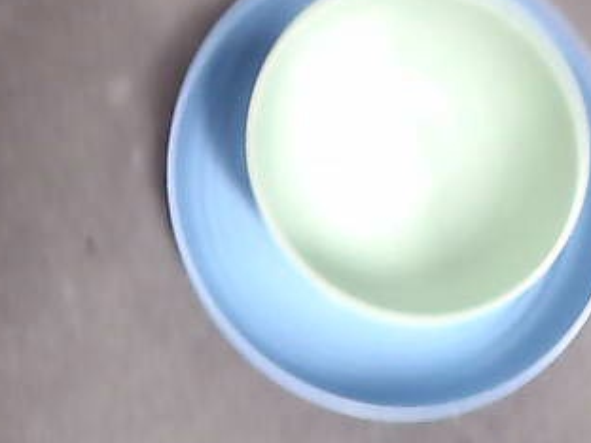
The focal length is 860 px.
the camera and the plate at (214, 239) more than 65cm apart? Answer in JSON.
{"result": false}
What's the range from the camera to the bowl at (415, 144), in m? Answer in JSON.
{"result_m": 0.39}
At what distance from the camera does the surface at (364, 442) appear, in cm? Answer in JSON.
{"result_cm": 38}
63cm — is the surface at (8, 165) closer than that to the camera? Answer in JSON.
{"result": true}
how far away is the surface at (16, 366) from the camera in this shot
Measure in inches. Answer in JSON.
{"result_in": 14}
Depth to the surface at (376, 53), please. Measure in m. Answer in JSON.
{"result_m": 0.38}
